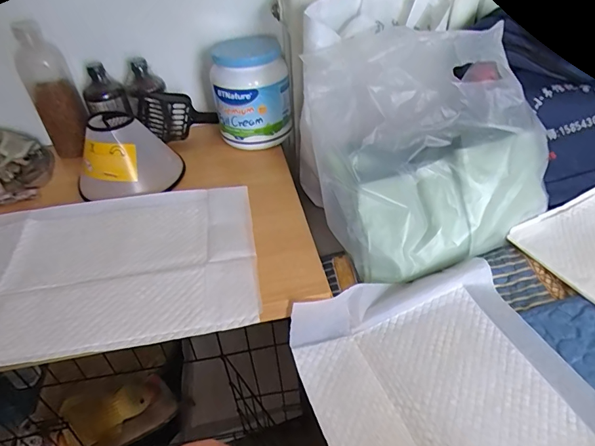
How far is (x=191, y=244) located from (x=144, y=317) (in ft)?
0.426

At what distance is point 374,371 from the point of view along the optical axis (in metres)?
0.493

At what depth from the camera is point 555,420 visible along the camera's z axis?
0.432 meters

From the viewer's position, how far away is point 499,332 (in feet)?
1.685

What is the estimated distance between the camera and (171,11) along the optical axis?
28.29 inches

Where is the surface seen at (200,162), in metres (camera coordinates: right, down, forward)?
(-0.186, -0.115, 0.784)

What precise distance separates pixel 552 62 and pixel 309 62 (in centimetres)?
45.5

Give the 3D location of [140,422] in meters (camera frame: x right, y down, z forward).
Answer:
(-0.320, 0.407, 0.835)

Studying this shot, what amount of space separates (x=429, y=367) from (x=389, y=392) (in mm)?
58

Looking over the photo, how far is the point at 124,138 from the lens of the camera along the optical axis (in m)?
0.664

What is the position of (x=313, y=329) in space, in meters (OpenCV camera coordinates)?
(0.021, 0.134, 0.515)

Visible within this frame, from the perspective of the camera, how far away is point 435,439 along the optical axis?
425 millimetres

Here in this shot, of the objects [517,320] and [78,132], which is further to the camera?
[78,132]

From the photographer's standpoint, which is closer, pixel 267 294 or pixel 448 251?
pixel 267 294

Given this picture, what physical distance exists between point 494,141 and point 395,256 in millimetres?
210

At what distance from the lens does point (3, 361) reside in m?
0.443

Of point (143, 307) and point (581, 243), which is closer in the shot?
point (143, 307)

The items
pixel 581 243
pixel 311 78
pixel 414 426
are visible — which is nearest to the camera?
pixel 414 426

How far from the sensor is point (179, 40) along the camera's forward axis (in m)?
0.871

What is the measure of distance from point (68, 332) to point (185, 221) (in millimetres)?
214

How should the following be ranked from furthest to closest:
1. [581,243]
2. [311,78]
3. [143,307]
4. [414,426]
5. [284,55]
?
[284,55]
[581,243]
[311,78]
[143,307]
[414,426]

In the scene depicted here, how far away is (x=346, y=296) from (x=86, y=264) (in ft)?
1.146

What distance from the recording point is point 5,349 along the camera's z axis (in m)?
0.448
